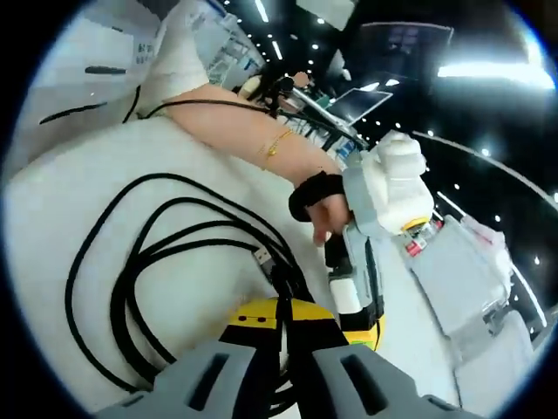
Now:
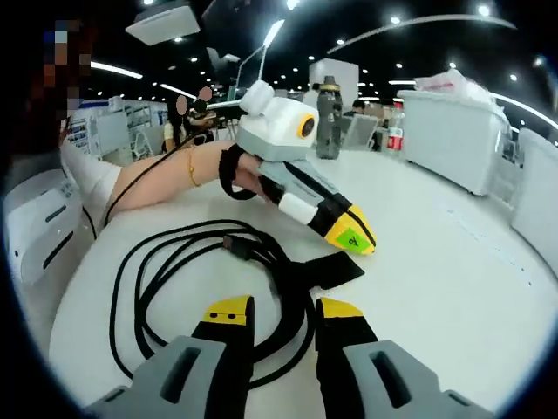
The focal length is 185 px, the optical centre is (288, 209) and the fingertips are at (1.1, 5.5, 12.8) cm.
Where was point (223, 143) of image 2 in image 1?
[324, 160]
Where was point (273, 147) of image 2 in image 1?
[376, 224]
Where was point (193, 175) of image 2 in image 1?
[270, 159]
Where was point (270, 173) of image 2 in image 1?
[351, 243]
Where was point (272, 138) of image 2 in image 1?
[385, 217]
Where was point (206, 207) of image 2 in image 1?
[246, 189]
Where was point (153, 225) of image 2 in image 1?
[185, 162]
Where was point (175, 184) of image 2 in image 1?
[241, 146]
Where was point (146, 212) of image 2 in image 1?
[187, 140]
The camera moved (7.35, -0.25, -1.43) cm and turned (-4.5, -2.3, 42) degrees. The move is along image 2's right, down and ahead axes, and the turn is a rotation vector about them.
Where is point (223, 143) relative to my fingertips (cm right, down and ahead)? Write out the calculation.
Same point in image 1: (324, 160)
Lens distortion: too large to triangulate
Estimated depth ≈ 22.6 cm
Right of the camera ≈ -8.7 cm
Down from the camera ≈ -8.8 cm
From the fingertips = (right, down, depth) − fingertips = (-8.7, -8.8, 22.6) − (1.1, 5.5, 12.8) = (-9.8, -14.3, 9.8) cm
Between the fingers? no
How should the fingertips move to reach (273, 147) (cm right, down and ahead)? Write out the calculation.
Same point in image 1: (376, 224)
Lens distortion: small
Without the rotation = (376, 224) rotated by (4.5, 2.3, -42) degrees = (367, 144)
Shift in x = 367 − 273 = 94 px
Pixels from centre = 367 − 288 = 79 px
Depth = (focal length × move right − pixels from centre × move ahead) ÷ shift = (185 × 7.35 − 79 × (-1.43)) ÷ 94 = (1359.75 − (-112.97)) ÷ 94 = 1472.72 ÷ 94 = 15.7 cm
Right of the camera ≈ -1.4 cm
Down from the camera ≈ -5.4 cm
From the fingertips = (right, down, depth) − fingertips = (-1.4, -5.4, 15.7) − (1.1, 5.5, 12.8) = (-2.5, -10.9, 2.9) cm
Between the fingers? no
